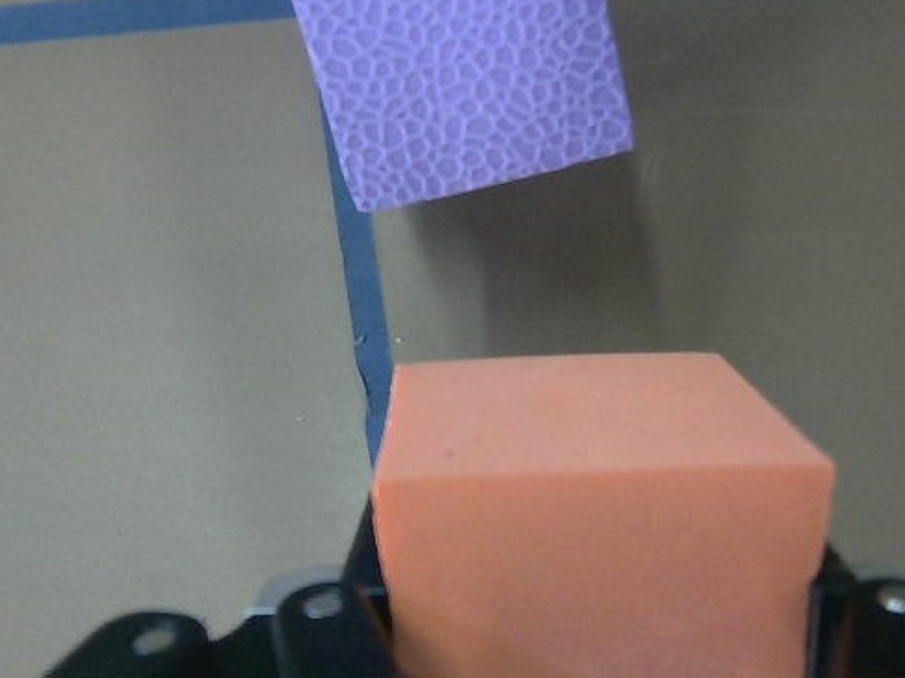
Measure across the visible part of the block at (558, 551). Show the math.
True size ≈ 5.8 cm
Edges: (380, 551), (822, 551)
Apparent size = 822 - 380 = 442 px
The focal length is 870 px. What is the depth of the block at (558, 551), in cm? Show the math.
Depth = focal length × true size / apparent size = 870 × 5.8 / 442 = 11.4 cm
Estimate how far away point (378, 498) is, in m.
0.11
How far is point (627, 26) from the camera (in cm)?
22.7
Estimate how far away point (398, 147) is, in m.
0.17
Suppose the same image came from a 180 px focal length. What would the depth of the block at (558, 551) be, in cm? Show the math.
Depth = focal length × true size / apparent size = 180 × 5.8 / 442 = 2.4 cm
